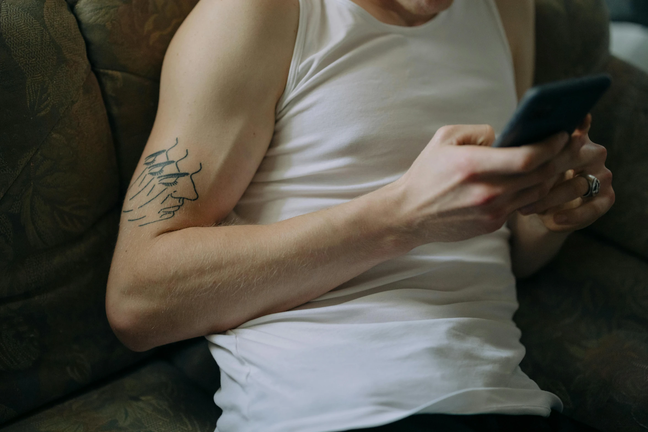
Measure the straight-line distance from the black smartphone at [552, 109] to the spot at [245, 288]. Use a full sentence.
The 3D distance between the black smartphone at [552, 109] and the spot at [245, 288] comes to 0.326 m.
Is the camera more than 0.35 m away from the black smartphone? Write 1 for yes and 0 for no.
1
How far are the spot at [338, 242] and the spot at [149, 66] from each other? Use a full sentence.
A straight line from the spot at [338, 242] to the spot at [149, 66] would be 0.312 m long.
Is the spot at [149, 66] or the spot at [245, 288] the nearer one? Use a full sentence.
Depth-wise, of the spot at [149, 66] and the spot at [245, 288], the nearer is the spot at [245, 288].
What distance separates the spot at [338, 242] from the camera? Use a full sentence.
In camera coordinates, the spot at [338, 242] has a depth of 0.608 m.
